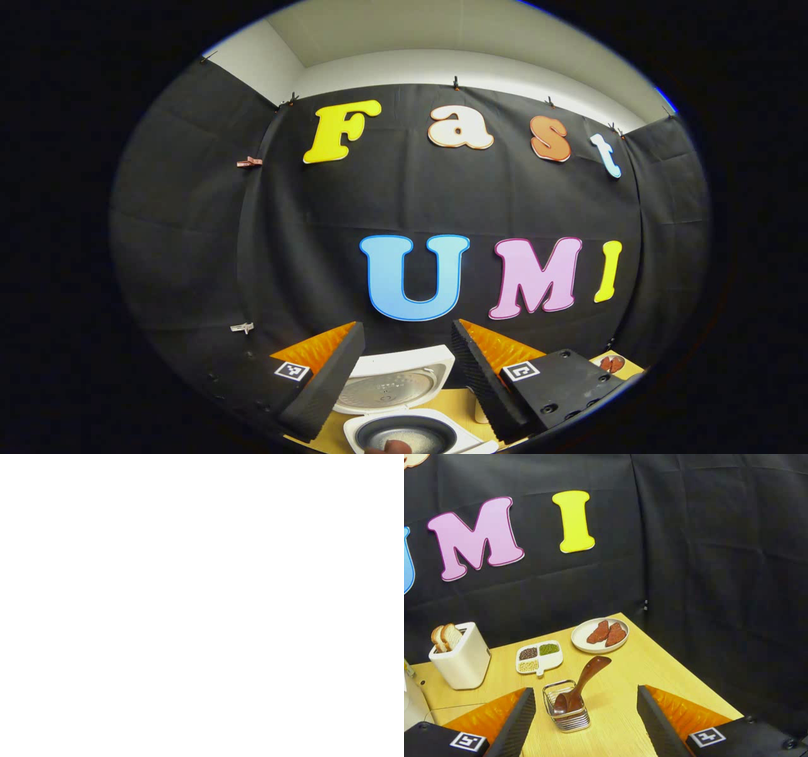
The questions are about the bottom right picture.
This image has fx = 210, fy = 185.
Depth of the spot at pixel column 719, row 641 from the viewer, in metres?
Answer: Around 0.797m.
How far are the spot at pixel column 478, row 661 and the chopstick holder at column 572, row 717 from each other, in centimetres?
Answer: Around 40.3cm.
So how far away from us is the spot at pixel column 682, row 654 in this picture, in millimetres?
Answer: Around 1007mm.
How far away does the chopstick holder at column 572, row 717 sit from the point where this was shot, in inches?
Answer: Around 13.6in.
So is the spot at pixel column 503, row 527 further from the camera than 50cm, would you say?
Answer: Yes.
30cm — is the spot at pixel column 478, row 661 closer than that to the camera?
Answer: No.
